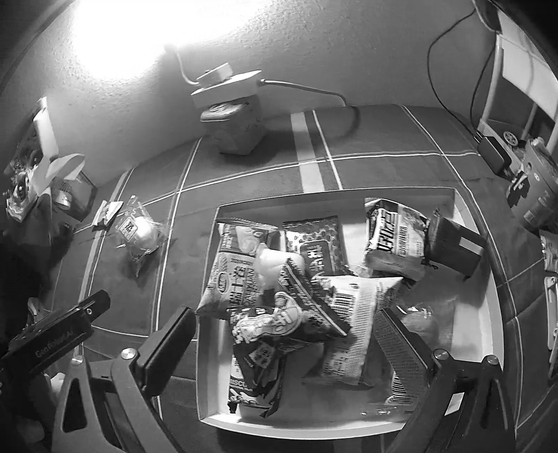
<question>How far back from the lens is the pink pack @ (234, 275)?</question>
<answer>18.8 cm</answer>
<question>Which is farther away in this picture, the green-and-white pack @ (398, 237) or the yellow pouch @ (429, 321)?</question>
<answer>the green-and-white pack</answer>
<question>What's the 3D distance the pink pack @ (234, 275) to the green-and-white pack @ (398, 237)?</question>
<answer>14.6 cm</answer>
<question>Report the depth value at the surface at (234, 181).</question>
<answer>30.2 cm</answer>
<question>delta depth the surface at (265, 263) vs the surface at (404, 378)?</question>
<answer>11.3 cm</answer>
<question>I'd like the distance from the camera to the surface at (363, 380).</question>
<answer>12.5 cm</answer>
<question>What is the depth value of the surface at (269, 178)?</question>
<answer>29.0 cm</answer>
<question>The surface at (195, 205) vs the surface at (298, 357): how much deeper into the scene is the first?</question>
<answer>11.8 cm</answer>
